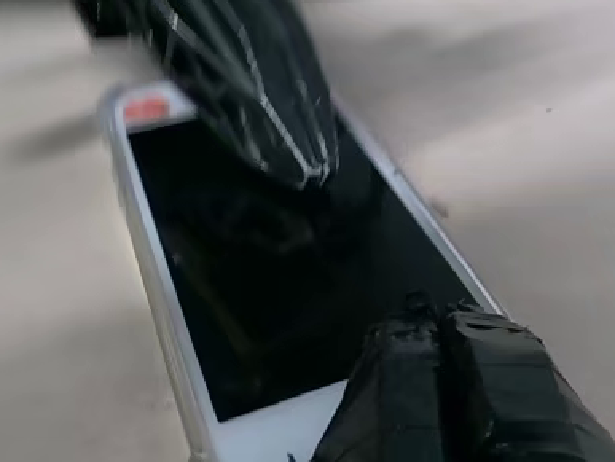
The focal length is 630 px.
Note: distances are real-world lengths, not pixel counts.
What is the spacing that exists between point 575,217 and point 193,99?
0.088 meters

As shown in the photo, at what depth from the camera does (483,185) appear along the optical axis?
0.482 ft

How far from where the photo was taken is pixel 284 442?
0.094 metres

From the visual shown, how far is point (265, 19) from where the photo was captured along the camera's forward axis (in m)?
0.121

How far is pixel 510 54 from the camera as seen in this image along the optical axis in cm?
19.5

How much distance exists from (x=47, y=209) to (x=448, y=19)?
0.141m

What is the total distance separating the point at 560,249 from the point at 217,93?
0.078m

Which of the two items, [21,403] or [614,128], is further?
[614,128]

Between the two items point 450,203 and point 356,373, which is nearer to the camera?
point 356,373

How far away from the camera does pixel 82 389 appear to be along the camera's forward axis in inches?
4.39

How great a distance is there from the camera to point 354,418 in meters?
0.068

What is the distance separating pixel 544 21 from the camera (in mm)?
210

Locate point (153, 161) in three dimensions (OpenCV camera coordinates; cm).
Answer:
(-3.2, -1.4, 13.8)

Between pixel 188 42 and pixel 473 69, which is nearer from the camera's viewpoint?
pixel 188 42

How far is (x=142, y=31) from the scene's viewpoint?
0.451 ft

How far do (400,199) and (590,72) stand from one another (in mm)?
98

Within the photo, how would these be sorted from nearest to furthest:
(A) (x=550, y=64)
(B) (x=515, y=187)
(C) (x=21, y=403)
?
(C) (x=21, y=403) → (B) (x=515, y=187) → (A) (x=550, y=64)

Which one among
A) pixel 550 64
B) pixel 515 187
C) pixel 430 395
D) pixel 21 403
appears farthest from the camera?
pixel 550 64

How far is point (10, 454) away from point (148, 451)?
2.2 centimetres

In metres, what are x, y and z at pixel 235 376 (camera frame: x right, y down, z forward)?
(-0.012, 0.024, 0.104)

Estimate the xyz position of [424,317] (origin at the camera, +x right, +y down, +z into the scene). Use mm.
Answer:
(16, 12, 85)

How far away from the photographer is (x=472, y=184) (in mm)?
147
